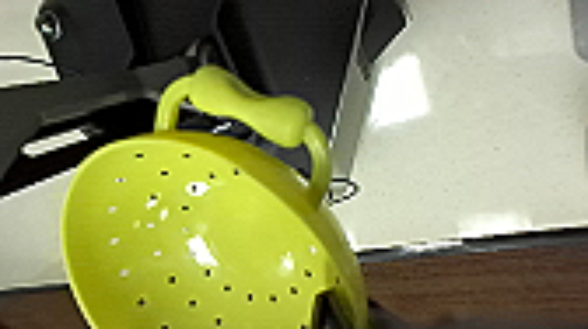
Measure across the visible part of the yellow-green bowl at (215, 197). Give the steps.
Actual span ≈ 11.4 cm
Edge pixels: (68, 197), (323, 197)
Span in pixels = 323 - 68 = 255 px
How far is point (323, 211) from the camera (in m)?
0.146
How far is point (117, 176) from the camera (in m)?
0.147
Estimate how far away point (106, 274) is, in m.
0.152
